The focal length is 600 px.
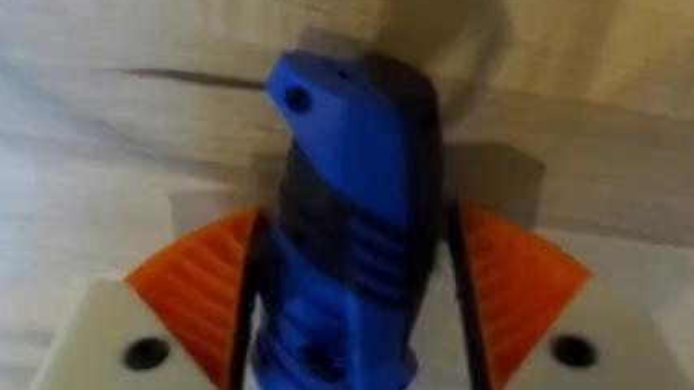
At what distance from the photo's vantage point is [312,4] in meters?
0.168

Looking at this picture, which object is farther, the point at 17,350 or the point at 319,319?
the point at 17,350

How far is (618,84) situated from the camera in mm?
181

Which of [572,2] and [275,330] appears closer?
[572,2]

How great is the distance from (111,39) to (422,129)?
93 mm

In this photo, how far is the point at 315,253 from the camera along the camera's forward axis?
190 mm

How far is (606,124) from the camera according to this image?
0.614 ft

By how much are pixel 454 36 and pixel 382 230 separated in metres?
0.061

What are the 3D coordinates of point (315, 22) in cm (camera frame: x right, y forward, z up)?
(-0.9, 17.0, 4.9)

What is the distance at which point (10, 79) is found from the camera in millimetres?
179

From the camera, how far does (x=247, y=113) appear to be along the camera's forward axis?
0.185 meters

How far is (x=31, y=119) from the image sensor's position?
0.186 m

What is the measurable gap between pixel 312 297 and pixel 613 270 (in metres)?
0.110

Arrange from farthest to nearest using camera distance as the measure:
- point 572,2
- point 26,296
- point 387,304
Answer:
point 26,296 > point 387,304 > point 572,2

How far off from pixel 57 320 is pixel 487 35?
188mm

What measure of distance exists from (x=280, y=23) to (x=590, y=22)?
88 millimetres

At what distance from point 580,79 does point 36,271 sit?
0.197 meters

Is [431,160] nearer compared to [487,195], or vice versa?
[431,160]

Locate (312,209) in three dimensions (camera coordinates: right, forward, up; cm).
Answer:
(-1.1, 18.4, -0.5)

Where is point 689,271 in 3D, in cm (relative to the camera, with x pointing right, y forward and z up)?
(12.5, 21.7, -2.8)

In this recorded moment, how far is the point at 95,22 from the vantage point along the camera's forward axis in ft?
0.558

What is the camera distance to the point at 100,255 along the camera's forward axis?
8.37 inches

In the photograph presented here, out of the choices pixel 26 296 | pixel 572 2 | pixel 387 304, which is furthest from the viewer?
pixel 26 296
